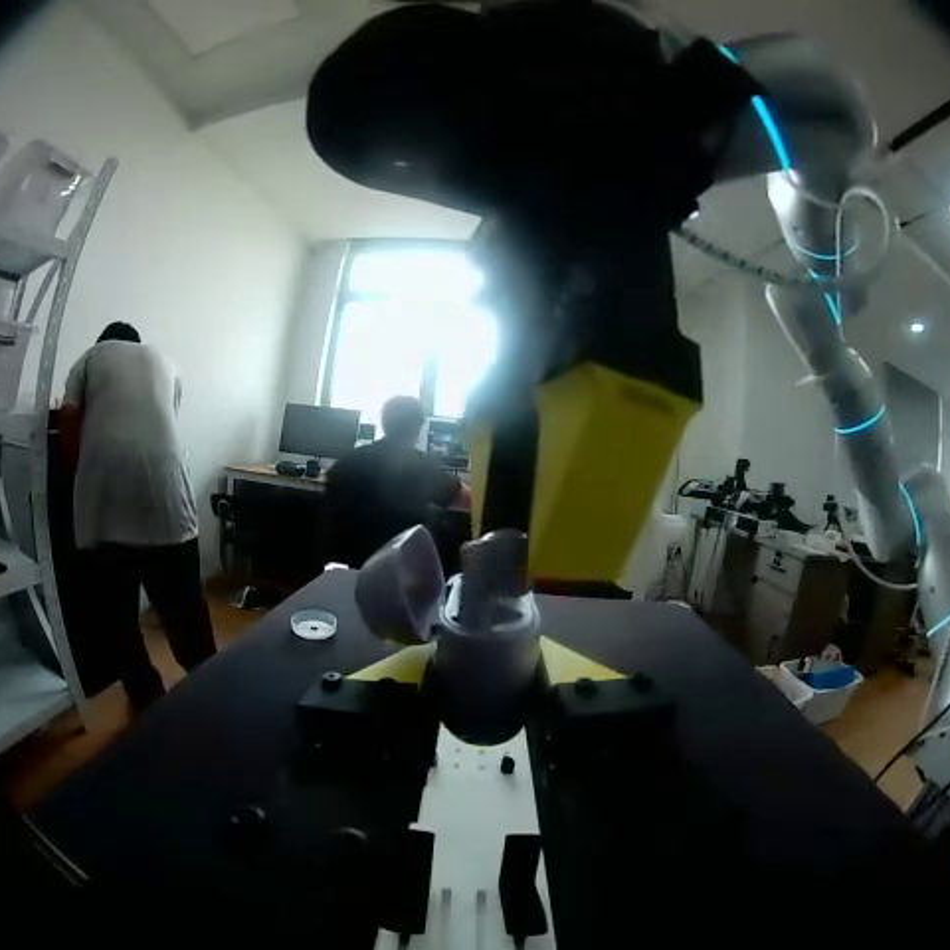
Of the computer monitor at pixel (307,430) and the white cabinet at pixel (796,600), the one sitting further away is the computer monitor.
